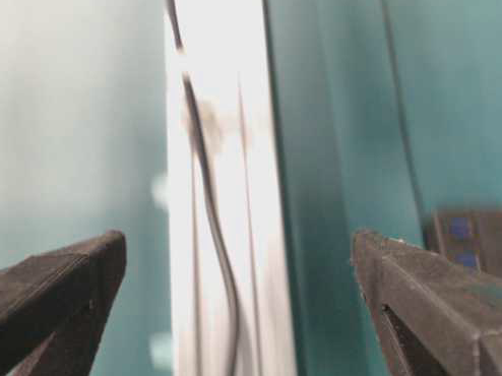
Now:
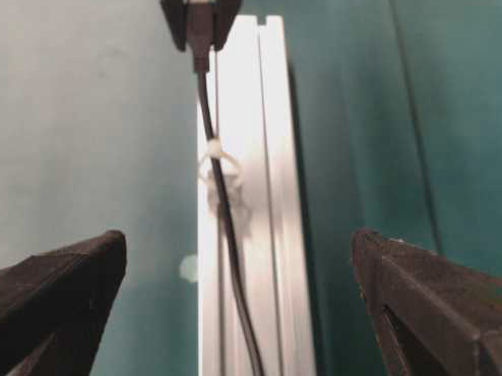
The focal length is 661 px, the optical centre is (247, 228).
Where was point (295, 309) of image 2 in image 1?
[267, 228]
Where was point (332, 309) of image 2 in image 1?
[304, 230]
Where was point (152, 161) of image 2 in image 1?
[121, 78]
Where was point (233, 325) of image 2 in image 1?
[204, 244]
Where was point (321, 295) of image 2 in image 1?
[293, 216]
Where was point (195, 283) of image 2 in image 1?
[165, 206]
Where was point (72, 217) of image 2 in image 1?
[38, 136]
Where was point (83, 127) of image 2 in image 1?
[48, 42]
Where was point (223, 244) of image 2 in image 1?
[194, 163]
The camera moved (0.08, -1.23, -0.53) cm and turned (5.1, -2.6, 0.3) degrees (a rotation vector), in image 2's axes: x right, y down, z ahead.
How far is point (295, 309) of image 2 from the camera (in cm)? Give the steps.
In image 1: (267, 228)
Lens distortion: small
With the camera's turn undone = (267, 228) rotated by (-5.1, 2.6, -0.3) degrees = (297, 287)
Shift in y = 287 - 309 = -22 px
Pixels from centre = 287 - 228 = 59 px
Depth = (focal length * move down - pixels from centre * move ahead) / shift = (661 * (-1.23) - 59 * (-0.53)) / (-22) = (-813.03 - (-31.27)) / (-22) = -781.76 / (-22) = 35.5 cm
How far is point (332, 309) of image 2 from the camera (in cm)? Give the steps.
In image 1: (304, 230)
Lens distortion: small
With the camera's turn undone = (304, 230) rotated by (-5.1, 2.6, -0.3) degrees = (335, 289)
Shift in y = 289 - 309 = -20 px
Pixels from centre = 289 - 228 = 61 px
Depth = (focal length * move down - pixels from centre * move ahead) / shift = (661 * (-1.23) - 61 * (-0.53)) / (-20) = (-813.03 - (-32.33)) / (-20) = -780.7 / (-20) = 39.0 cm
